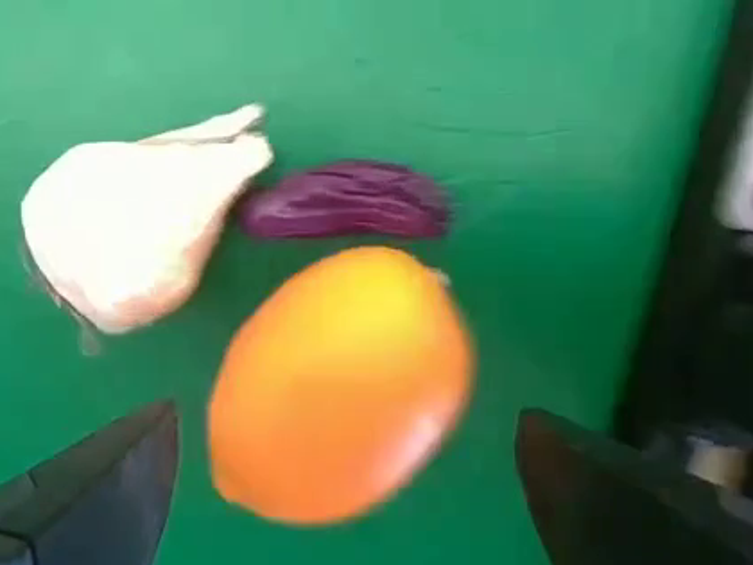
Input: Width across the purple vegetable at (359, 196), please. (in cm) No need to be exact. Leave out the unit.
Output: 2
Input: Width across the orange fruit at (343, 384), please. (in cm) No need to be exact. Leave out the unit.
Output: 7
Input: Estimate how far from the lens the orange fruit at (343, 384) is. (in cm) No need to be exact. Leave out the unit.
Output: 12
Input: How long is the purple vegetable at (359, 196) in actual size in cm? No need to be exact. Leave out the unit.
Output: 5
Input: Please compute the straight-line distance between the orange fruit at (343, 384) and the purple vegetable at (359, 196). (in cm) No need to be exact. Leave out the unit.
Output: 5
